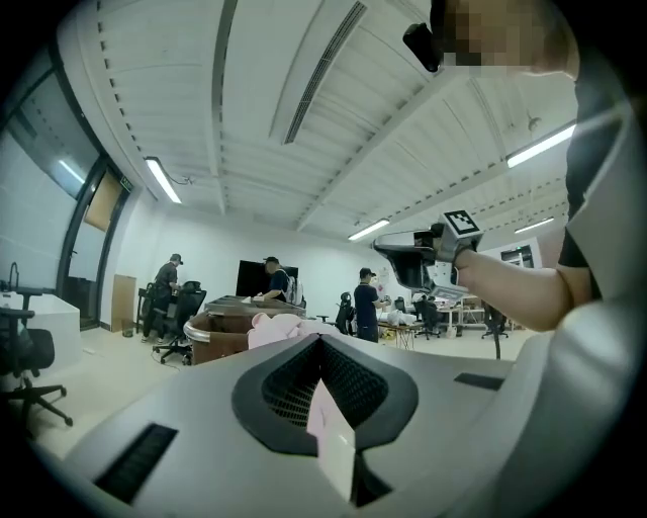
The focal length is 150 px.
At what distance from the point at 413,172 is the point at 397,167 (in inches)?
12.01

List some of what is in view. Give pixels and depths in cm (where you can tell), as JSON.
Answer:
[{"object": "cart", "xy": [217, 341], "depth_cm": 27.8}, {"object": "cloth", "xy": [277, 327]}]

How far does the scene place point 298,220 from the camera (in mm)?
3812

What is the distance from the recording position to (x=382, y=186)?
2.406 m

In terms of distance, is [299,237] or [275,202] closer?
[275,202]

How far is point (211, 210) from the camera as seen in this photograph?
9.904 ft

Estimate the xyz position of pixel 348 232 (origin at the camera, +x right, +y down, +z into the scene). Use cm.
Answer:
(77.5, -69.4, 435.5)

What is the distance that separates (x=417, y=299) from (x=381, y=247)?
174.54 inches

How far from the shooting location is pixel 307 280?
3.767 m

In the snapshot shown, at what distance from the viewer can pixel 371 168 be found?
203.0 cm

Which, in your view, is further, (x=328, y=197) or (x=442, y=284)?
(x=328, y=197)

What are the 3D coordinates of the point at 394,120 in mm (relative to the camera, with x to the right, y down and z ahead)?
(775, -1433, 1207)

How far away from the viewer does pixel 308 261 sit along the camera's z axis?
3.885 metres

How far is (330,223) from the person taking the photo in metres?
3.884

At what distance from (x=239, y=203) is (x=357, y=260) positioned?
11.623 feet

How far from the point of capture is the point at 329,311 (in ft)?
12.560

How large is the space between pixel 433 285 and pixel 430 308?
4.301 m

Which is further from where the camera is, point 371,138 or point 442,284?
point 371,138
